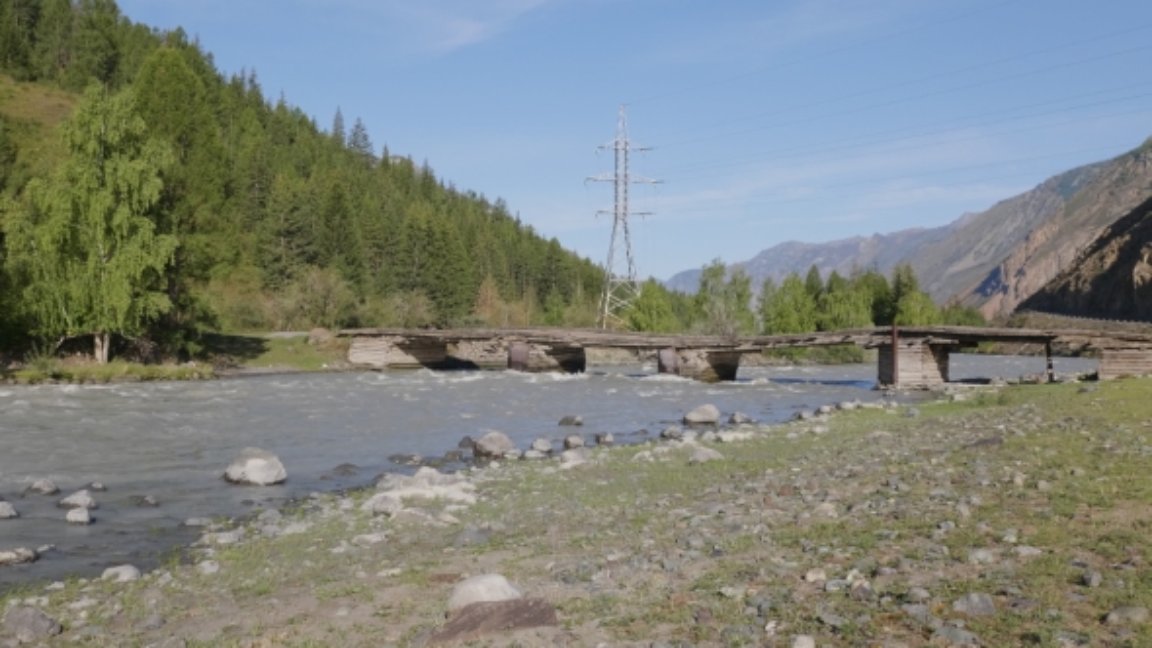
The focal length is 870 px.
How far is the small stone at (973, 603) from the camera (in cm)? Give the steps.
Endpoints: (952, 606), (994, 603)
True size ~ 30.5 cm
Size in pixels = sqrt((994 - 952)**2 + (606 - 603)**2) = 42 px
Depth = focal length * true size / size in pixels = 870 * 30.5 / 42 = 631.8 cm
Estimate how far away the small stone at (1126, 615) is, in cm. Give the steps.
Endpoints: (1104, 616), (1149, 614)
True size ~ 30.9 cm
Size in pixels = sqrt((1149 - 1104)**2 + (616 - 614)**2) = 45 px
Depth = focal length * true size / size in pixels = 870 * 30.9 / 45 = 597.4 cm
